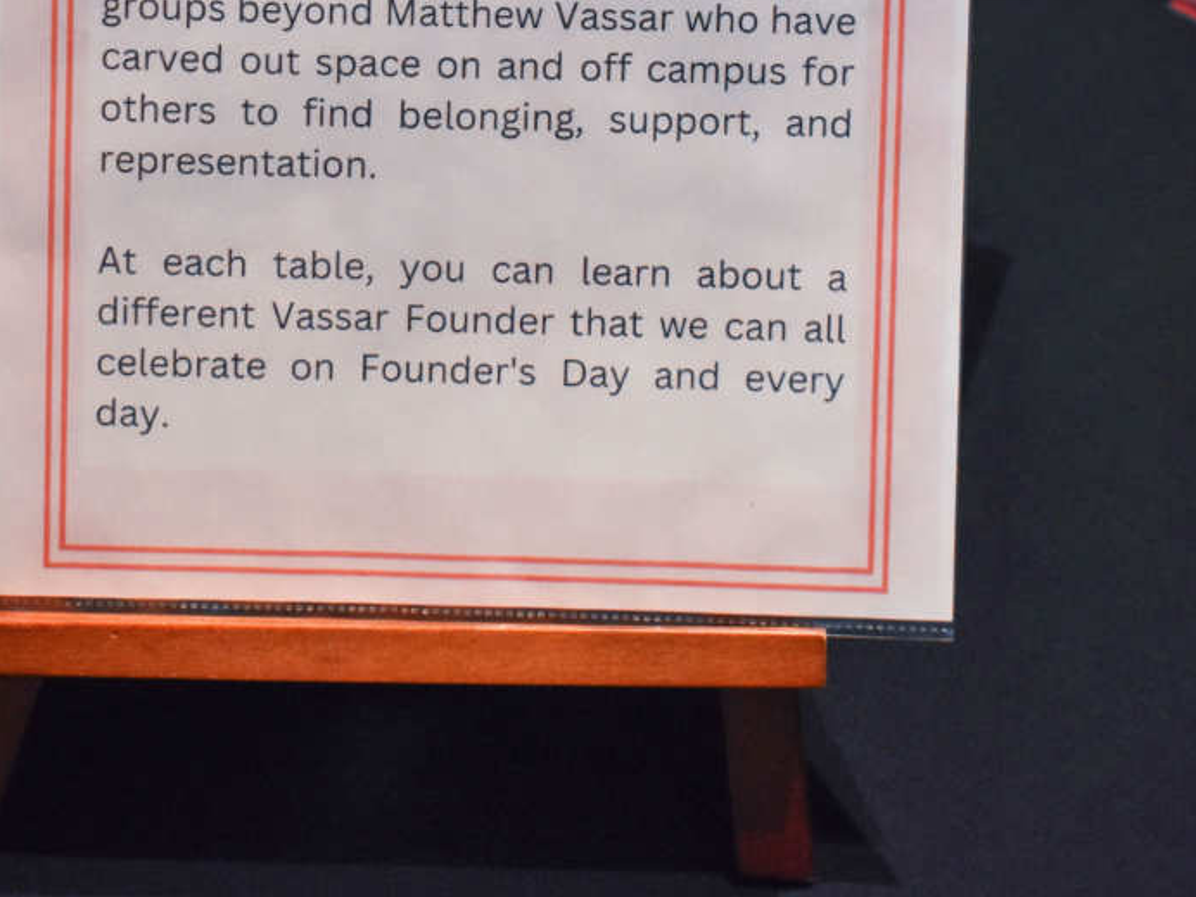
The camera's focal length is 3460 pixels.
the easel leg located at 766,783 width ... 0.02 m
the wooden easel located at 374,655 distance from the easel leg located at 766,783 ... 0.09 m
